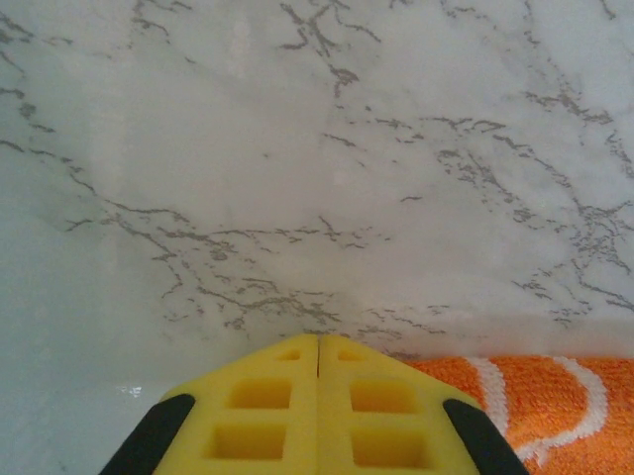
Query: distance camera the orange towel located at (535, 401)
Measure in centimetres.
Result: I'd estimate 9.7 centimetres.
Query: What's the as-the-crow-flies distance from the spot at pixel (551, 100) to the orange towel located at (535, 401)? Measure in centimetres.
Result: About 7.4 centimetres apart.
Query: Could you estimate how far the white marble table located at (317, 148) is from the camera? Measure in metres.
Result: Roughly 0.083 metres.
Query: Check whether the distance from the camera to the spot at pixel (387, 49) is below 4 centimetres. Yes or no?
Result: no
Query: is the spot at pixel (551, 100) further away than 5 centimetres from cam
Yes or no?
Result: yes
